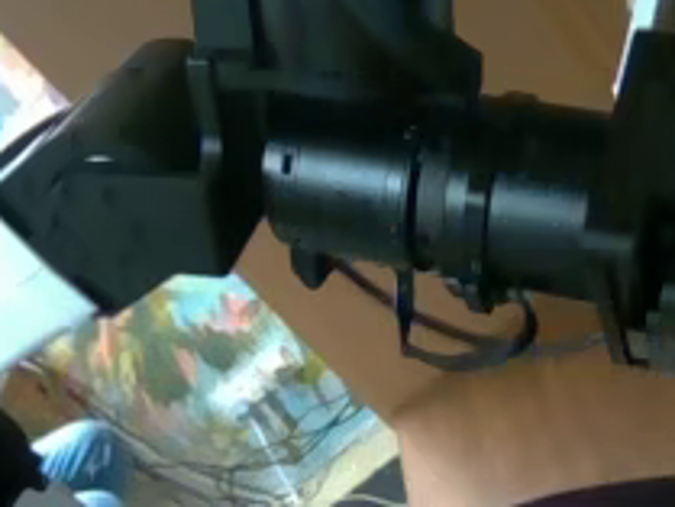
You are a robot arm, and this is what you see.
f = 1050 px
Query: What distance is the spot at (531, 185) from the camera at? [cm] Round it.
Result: ~28 centimeters.
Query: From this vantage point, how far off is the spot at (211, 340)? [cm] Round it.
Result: ~276 centimeters.
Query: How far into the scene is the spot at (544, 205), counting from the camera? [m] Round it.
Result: ~0.27 meters.
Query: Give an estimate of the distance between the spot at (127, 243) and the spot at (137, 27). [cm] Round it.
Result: ~66 centimeters.
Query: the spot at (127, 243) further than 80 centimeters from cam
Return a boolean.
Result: False
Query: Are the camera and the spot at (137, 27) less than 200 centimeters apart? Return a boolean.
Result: True
